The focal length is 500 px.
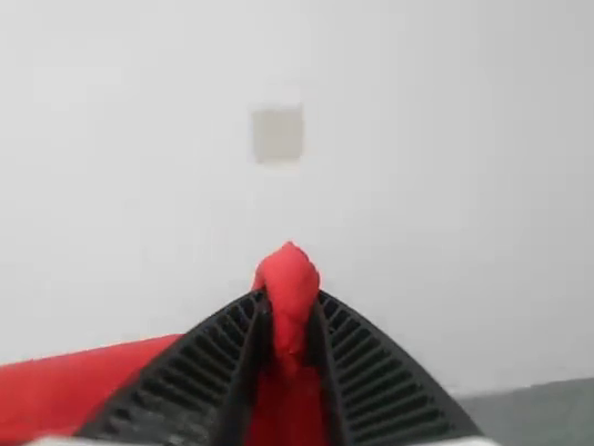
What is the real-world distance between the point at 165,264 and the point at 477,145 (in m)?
0.389

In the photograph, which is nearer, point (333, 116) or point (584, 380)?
point (333, 116)

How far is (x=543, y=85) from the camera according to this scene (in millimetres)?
543

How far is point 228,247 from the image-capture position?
1.952 ft

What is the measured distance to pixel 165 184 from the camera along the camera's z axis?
57.0 cm

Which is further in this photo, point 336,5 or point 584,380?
point 584,380

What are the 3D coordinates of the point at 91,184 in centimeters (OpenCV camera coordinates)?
(-22.6, -4.3, 57.0)

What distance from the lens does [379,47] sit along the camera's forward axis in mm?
526

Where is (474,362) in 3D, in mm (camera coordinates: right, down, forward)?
(234, 183, 653)

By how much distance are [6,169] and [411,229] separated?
45.8cm

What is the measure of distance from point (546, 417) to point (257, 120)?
47.8cm

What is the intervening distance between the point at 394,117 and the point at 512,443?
0.386m

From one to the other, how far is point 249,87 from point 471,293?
368mm

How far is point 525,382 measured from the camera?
0.666 m

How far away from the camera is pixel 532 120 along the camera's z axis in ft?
1.822

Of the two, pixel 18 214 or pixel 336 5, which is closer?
pixel 336 5

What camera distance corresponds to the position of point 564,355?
651 millimetres

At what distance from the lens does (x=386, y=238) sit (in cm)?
59.9

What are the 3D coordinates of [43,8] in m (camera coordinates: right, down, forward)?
(-0.253, -0.215, 0.514)

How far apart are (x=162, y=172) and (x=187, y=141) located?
45 millimetres

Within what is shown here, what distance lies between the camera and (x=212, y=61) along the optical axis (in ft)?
1.729
